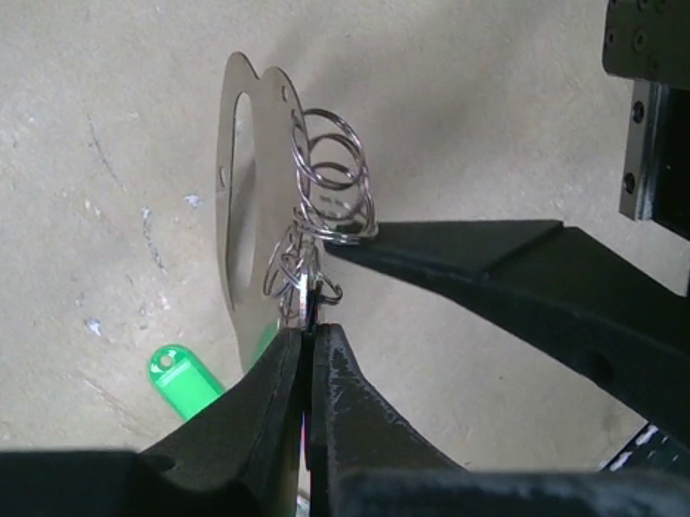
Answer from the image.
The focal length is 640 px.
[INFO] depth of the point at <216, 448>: 79 mm
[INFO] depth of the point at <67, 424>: 287 mm
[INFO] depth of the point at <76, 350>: 281 mm
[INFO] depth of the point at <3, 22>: 256 mm
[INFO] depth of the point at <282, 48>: 267 mm
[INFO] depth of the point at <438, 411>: 301 mm
